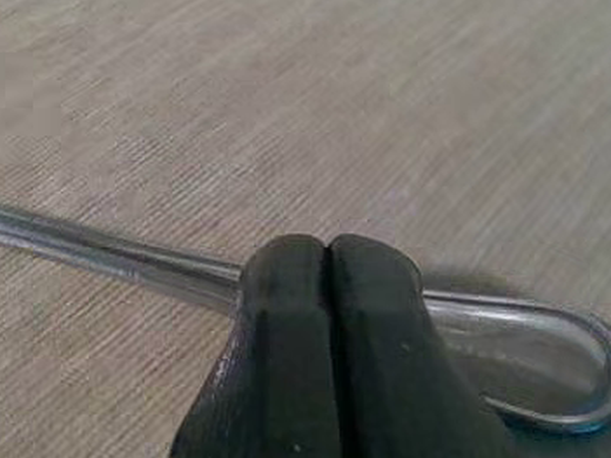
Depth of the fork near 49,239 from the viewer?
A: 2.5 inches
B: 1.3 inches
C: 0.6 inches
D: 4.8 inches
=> D
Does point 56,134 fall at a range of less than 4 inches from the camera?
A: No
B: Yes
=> A
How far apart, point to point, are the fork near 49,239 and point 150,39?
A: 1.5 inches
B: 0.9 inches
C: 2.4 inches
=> C
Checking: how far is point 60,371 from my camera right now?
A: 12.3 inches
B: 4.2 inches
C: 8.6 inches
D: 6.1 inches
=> B
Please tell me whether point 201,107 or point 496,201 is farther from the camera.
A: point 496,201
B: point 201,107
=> B
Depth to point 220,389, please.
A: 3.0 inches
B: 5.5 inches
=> A
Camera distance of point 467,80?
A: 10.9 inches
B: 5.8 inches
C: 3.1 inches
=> B
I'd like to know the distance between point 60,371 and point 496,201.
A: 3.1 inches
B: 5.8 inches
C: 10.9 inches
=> A
